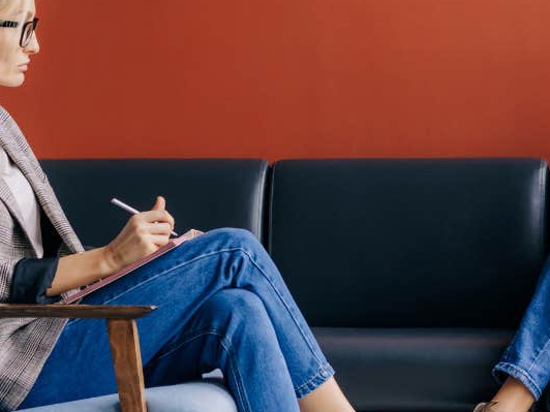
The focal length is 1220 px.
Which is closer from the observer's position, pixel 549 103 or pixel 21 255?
pixel 21 255

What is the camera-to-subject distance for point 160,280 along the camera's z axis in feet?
7.38

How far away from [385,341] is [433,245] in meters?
0.50

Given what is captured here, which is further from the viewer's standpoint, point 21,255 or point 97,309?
point 21,255

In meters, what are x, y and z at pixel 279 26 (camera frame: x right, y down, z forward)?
(0.01, -0.52, 3.52)

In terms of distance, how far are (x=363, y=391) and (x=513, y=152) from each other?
1015mm

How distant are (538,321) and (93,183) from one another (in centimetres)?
131

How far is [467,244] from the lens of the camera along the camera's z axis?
314 cm

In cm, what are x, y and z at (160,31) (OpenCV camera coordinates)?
(-33, -51, 358)

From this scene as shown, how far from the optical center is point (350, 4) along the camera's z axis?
11.4 feet

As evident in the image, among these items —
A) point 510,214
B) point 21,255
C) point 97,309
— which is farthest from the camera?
point 510,214

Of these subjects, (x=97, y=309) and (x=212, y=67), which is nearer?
(x=97, y=309)

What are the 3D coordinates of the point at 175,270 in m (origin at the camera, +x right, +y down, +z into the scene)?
(-0.18, 0.12, 2.26)

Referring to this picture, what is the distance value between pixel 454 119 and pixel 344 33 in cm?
40

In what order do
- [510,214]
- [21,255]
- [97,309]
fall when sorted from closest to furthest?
[97,309] → [21,255] → [510,214]

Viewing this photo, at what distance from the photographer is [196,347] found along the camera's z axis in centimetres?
226

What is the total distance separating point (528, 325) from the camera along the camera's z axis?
2.61 meters

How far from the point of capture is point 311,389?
90.8 inches

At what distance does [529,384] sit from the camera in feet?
8.39

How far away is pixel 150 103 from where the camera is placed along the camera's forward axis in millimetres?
3580

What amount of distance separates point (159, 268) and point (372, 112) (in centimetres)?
135

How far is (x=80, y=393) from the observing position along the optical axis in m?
2.21

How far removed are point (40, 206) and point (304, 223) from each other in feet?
3.16
